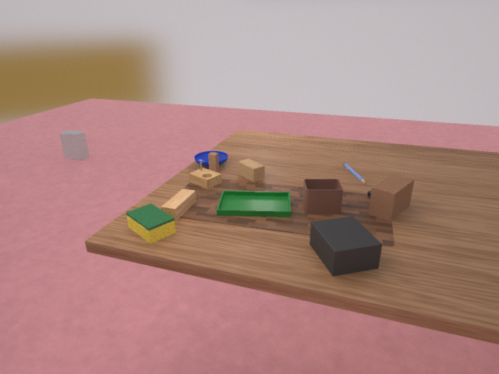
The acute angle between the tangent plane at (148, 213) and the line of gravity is 90°.
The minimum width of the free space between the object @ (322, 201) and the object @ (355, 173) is 5.4 inches.
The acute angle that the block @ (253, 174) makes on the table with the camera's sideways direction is 54°.
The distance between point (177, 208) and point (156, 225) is 3.5 inches.
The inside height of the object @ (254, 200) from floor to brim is 0.4 inches.
